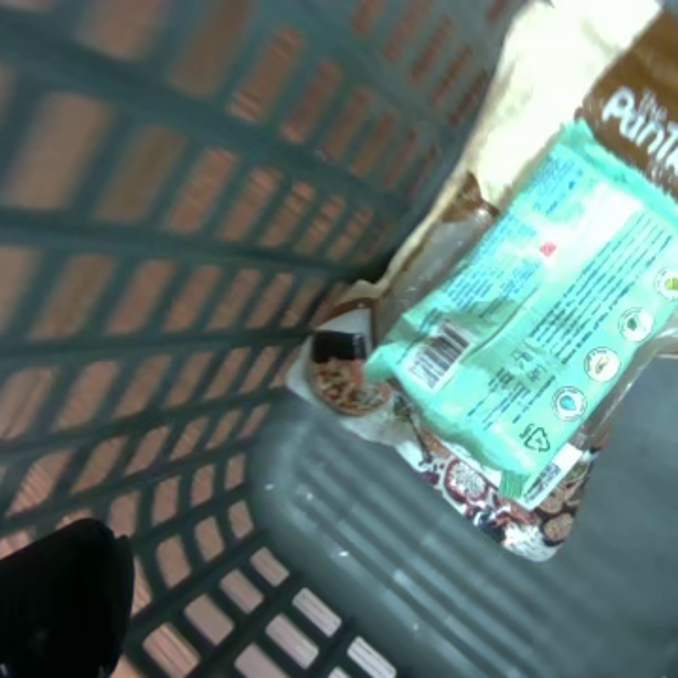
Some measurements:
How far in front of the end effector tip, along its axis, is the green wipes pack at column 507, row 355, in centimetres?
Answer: 13.1
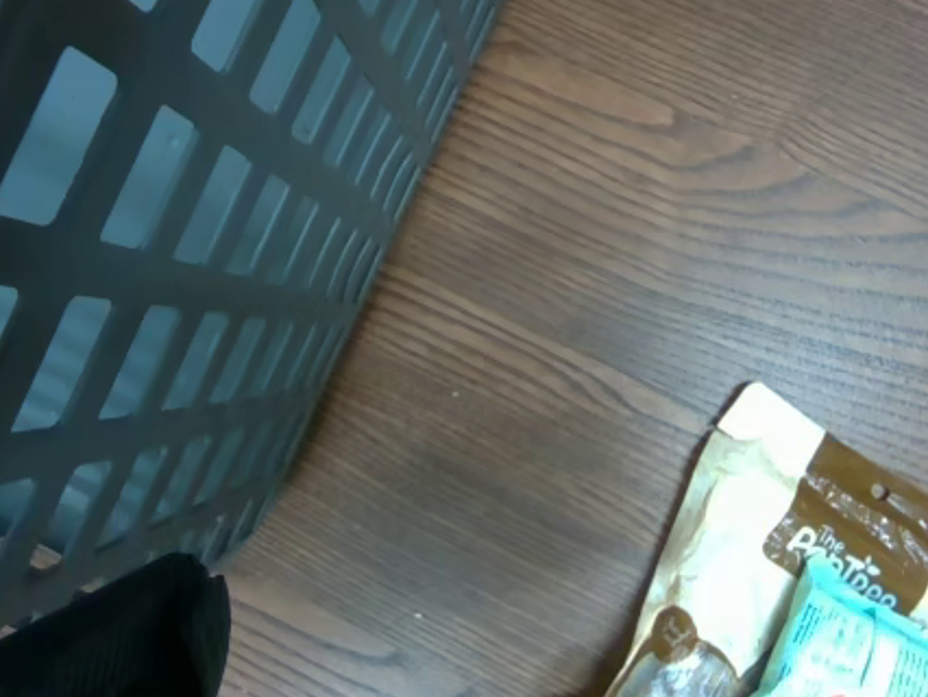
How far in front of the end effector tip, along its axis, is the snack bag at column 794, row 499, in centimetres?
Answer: 17.8
